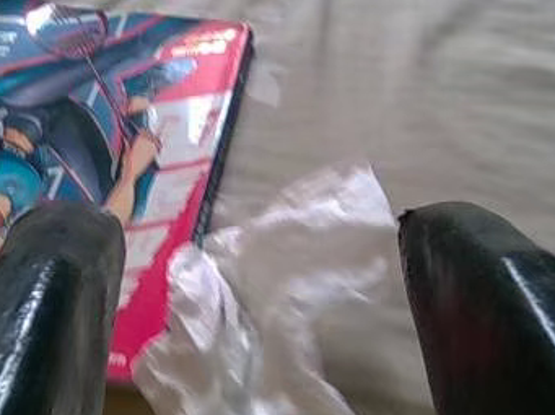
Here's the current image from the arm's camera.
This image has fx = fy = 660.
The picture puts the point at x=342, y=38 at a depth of 15.6 in.
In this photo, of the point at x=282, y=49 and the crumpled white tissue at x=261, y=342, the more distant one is the point at x=282, y=49.
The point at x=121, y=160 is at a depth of 12.9 in.
